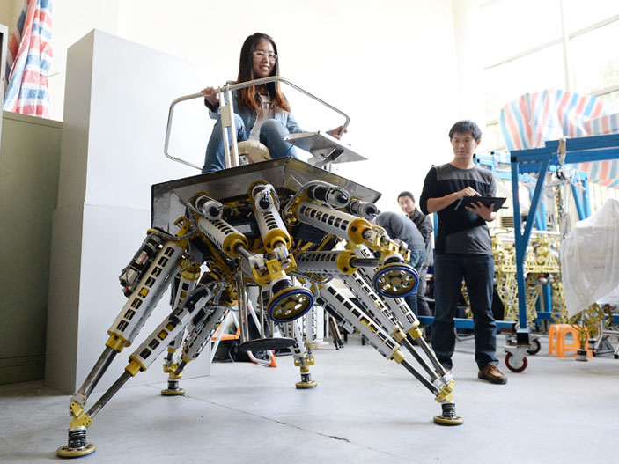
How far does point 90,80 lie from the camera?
270 centimetres

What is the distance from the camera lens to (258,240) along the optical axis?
59.4 inches

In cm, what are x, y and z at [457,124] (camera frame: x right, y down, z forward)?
(92, -67, 314)

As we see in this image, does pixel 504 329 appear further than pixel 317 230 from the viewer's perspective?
Yes

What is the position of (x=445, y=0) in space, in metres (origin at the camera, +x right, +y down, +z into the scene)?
(2.65, -4.54, 9.84)

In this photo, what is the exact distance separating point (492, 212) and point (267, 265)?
2102 millimetres

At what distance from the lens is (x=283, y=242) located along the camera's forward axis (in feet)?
4.19

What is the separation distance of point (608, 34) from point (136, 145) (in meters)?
8.42

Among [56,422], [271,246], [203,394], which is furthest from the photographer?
[203,394]

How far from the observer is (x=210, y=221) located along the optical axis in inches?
57.7

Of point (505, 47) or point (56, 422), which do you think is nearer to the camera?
point (56, 422)

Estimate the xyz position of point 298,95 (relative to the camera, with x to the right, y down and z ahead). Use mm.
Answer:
(-161, -1889, 6893)

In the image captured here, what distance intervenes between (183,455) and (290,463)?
1.12ft

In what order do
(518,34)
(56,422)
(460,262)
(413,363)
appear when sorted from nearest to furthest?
(56,422), (460,262), (413,363), (518,34)

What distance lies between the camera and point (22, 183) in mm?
2956

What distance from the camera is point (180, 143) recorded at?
3135mm

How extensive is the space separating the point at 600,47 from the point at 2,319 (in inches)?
362

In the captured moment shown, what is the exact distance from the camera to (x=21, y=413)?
82.1 inches

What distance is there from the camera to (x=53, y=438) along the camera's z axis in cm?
172

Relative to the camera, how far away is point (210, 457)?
4.96 ft

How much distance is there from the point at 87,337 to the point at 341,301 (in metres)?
1.48

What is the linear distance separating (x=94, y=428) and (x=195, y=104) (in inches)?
82.3
